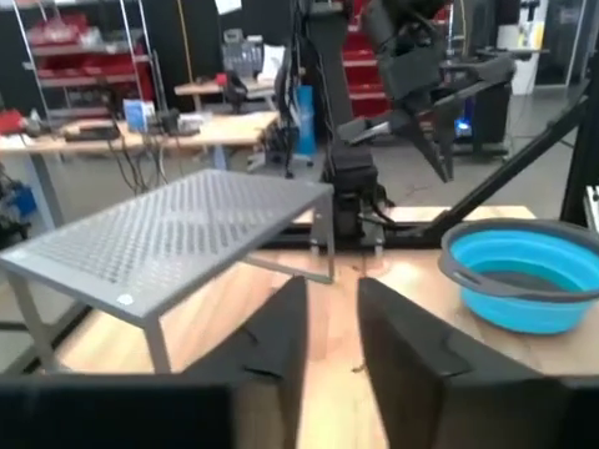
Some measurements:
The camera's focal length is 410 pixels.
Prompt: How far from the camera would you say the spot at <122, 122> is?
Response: About 2.363 meters.

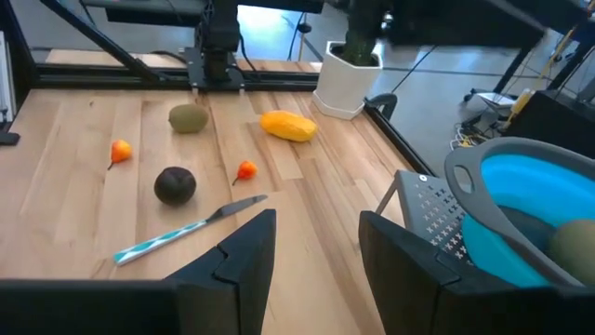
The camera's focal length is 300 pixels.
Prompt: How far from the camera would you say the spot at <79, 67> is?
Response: About 0.641 meters.

